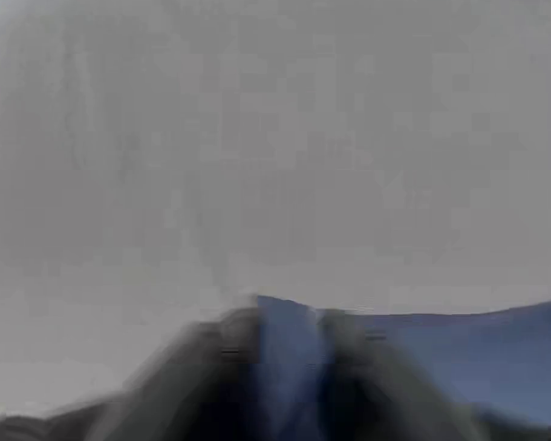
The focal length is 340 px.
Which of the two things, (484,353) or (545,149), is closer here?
(484,353)

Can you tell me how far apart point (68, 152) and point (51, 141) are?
1.8 centimetres

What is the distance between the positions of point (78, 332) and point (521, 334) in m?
0.180

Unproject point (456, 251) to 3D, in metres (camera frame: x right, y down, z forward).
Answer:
(0.076, 0.015, 0.134)

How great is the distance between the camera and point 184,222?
144mm

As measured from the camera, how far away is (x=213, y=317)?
12.7cm

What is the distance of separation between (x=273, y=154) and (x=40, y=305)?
12.8 centimetres

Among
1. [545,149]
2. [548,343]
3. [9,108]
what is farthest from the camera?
[9,108]

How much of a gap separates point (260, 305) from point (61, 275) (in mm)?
89

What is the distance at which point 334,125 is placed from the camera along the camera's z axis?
165mm

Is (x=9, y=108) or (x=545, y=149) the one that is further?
(x=9, y=108)

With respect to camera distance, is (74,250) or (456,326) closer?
(456,326)

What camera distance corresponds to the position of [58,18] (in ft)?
0.765

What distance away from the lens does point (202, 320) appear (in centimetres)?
12.6

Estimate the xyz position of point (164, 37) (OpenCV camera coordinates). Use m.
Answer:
(-0.079, -0.123, 0.205)

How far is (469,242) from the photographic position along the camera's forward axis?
135 mm

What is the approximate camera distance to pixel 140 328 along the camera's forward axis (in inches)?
4.93

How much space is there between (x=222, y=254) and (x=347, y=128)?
8.7 centimetres

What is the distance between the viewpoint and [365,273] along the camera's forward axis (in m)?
0.132

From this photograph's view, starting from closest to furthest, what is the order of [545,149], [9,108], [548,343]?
[548,343], [545,149], [9,108]

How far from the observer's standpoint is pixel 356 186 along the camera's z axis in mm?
149

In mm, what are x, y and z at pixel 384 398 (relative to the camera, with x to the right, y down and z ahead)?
(23, 39, 67)

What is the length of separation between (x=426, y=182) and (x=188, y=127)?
0.120m
